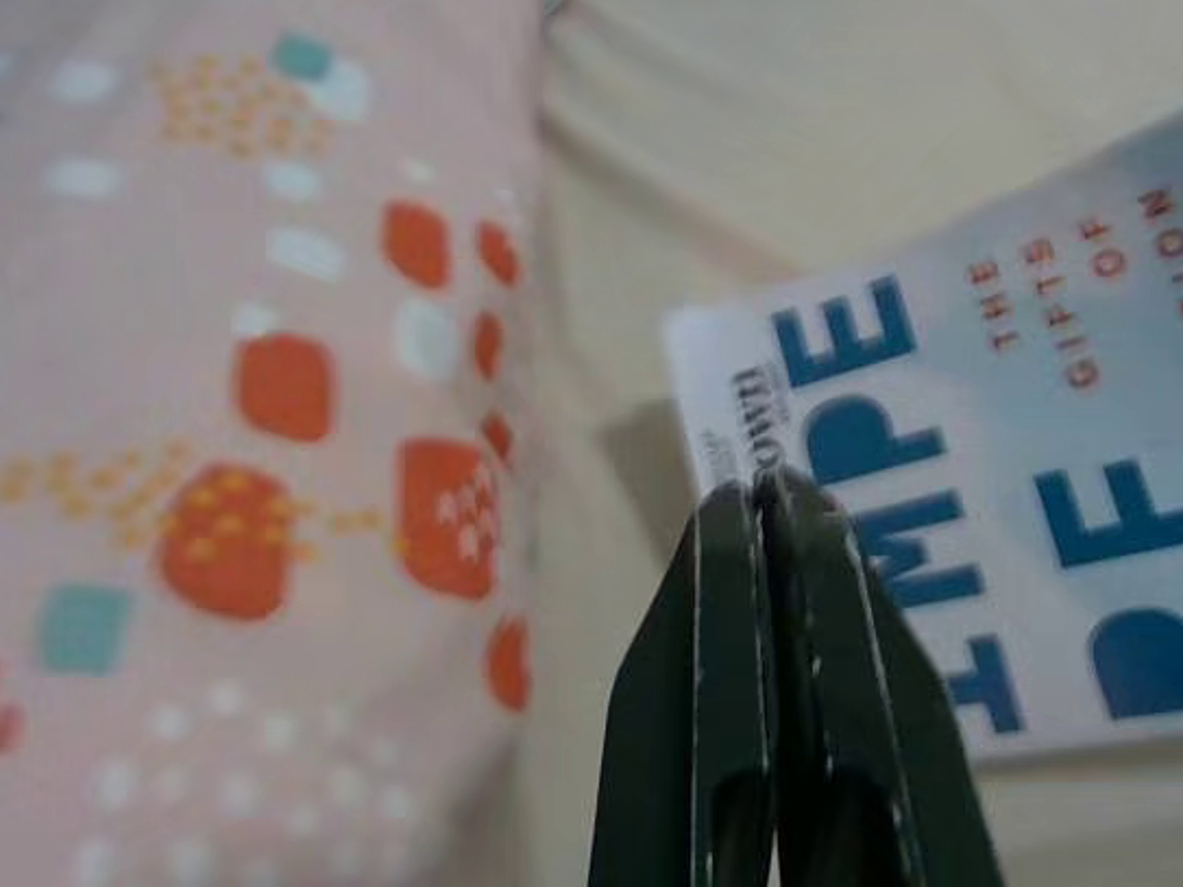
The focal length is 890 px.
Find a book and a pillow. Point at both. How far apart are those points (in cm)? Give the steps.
Book: pixel (1079, 417), depth ≈ 23.1 cm
Pillow: pixel (264, 92), depth ≈ 29.7 cm
Offset in the image plane ≈ 26.6 cm
Depth offset = 29.7 - 23.1 = 6.6 cm
Straight-line distance = √(offset in the image plane² + depth offset²) = √(26.6² + 6.6²) = 27.4 cm
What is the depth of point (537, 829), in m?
0.249
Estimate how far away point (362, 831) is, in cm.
17.9
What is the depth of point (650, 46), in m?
0.504
